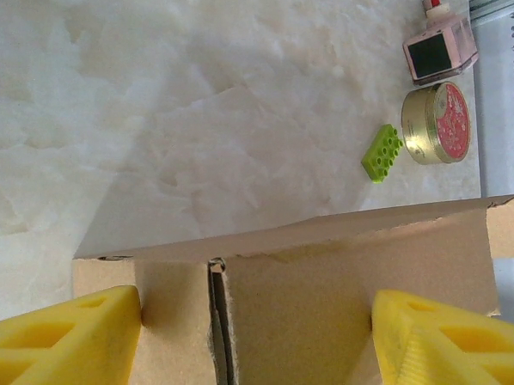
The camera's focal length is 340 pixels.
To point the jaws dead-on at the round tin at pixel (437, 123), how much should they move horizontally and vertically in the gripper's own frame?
0.204 meters right, 0.035 meters down.
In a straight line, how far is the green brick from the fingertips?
0.297 meters.
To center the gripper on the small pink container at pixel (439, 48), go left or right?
Right.
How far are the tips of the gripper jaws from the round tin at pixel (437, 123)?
0.365 meters.
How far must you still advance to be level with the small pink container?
0.347 meters.
